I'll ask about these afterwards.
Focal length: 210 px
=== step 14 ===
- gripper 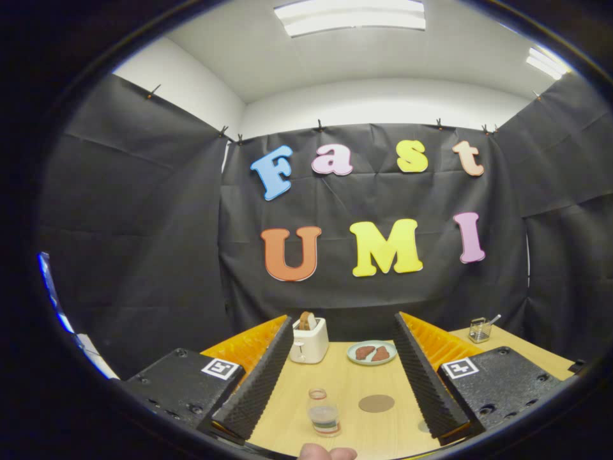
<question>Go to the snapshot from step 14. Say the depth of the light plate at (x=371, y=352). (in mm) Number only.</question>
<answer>643</answer>
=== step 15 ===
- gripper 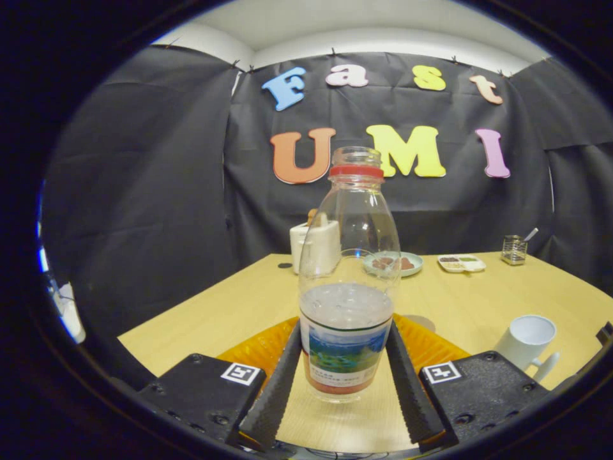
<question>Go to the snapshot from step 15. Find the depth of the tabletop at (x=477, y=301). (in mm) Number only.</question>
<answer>312</answer>
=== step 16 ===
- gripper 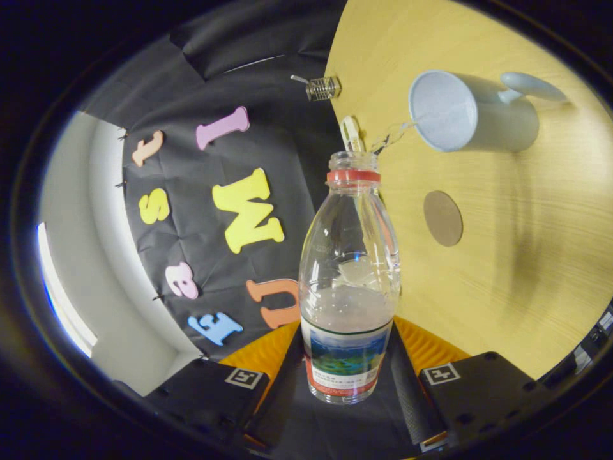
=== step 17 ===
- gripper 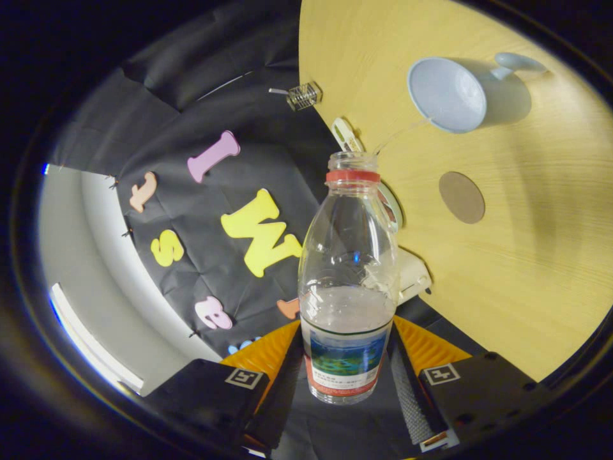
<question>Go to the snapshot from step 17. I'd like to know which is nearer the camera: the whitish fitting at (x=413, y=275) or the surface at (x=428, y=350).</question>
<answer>surface at (x=428, y=350)</answer>
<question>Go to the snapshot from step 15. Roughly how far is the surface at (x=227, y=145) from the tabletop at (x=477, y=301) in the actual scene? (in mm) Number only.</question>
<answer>1212</answer>
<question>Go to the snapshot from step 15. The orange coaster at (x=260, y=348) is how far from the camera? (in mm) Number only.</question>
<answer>99</answer>
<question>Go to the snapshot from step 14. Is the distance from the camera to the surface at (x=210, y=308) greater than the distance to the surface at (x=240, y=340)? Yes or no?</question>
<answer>Yes.</answer>
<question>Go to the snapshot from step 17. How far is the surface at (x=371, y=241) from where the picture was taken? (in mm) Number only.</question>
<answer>96</answer>
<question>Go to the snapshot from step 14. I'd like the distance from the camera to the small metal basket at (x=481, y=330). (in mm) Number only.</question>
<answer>501</answer>
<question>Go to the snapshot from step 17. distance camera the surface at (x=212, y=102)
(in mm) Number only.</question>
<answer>805</answer>
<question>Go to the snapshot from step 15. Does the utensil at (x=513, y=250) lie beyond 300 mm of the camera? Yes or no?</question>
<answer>Yes.</answer>
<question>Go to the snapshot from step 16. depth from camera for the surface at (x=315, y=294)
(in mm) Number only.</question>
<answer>101</answer>
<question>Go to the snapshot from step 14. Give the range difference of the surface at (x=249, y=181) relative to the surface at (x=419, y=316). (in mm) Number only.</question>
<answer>413</answer>
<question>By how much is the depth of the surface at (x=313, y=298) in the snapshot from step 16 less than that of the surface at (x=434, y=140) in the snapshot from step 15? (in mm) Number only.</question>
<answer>619</answer>
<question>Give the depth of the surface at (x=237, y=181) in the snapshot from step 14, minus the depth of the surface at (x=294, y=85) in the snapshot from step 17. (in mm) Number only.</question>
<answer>452</answer>
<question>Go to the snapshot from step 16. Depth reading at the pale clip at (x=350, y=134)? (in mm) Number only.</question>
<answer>582</answer>
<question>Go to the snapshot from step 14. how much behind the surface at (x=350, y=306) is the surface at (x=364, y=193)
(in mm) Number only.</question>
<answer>158</answer>
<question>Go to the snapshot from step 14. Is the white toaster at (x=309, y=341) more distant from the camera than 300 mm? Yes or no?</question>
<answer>Yes.</answer>
